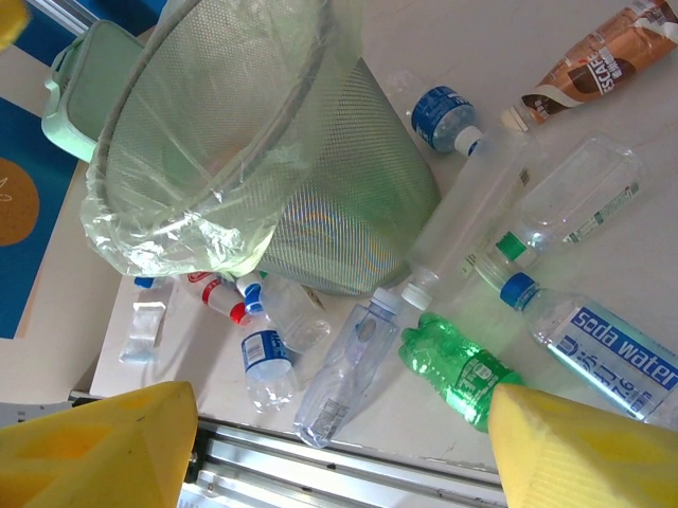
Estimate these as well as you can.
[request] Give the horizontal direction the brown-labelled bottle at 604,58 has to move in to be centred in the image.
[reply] left
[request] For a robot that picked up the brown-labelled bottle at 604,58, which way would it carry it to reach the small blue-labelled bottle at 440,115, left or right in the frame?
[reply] left
